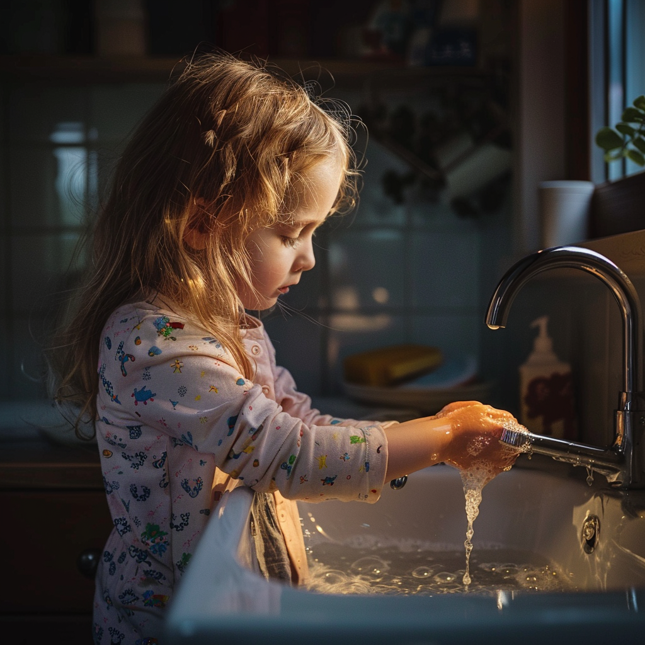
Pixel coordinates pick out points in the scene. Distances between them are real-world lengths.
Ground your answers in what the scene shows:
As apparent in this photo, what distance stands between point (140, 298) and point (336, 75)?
91cm

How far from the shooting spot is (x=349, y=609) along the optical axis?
0.35 meters

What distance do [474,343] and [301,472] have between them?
1.06 meters

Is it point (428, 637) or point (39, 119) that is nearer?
point (428, 637)

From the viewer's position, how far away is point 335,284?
162cm

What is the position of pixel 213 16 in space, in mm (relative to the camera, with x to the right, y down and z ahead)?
(-250, -698, 1544)

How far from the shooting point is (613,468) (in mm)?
686

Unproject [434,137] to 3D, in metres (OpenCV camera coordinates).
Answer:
(0.25, -0.42, 1.53)

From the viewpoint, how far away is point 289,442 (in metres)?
0.64

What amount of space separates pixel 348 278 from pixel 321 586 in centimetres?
97

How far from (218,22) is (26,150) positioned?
519 mm

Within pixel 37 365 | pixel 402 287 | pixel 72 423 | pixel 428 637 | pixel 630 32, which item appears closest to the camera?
pixel 428 637

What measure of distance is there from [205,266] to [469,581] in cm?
46

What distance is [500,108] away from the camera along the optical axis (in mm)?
1449

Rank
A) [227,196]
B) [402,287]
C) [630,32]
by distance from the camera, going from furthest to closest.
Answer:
[402,287] > [630,32] > [227,196]

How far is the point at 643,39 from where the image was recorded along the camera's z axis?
1.14m

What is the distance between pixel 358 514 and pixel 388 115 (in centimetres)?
99

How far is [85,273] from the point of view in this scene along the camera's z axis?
91 cm

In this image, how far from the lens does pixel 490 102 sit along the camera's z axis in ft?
4.79

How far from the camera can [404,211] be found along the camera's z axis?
161cm

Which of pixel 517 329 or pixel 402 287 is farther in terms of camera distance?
pixel 402 287

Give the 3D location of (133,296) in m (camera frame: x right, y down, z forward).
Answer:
(-0.21, -0.03, 0.77)

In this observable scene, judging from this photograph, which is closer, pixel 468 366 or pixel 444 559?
pixel 444 559
